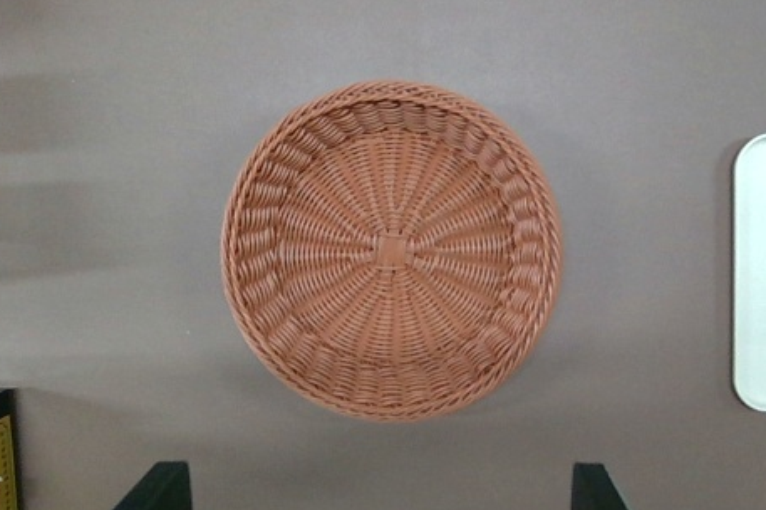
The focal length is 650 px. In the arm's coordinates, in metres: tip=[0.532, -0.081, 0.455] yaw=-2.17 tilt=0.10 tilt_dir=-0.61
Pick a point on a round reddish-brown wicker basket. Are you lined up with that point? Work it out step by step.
Round reddish-brown wicker basket: pixel (393, 249)
Spot straight below the gripper: (419, 290)
Offset right in the picture ≈ -0.024 m
Offset up in the picture ≈ 0.039 m
Picture right, in the arm's axes = (cos(yaw), sin(yaw)) = (cos(-2.17), sin(-2.17)) = (-0.564, -0.826)
Picture up, in the arm's axes = (-sin(yaw), cos(yaw)) = (0.826, -0.564)
Move = offset right × picture right + offset up × picture up = -0.024 × (-0.564, -0.826) + 0.039 × (0.826, -0.564) = (0.046, -0.002) m
Goal = tip + move = (0.532, -0.081) + (0.046, -0.002) = (0.578, -0.083) m
Distance to move = √(0.046² + (-0.002)²) = 0.046 m
Lined up (within 0.02 m)? 0.046 ≥ 0.02, so no
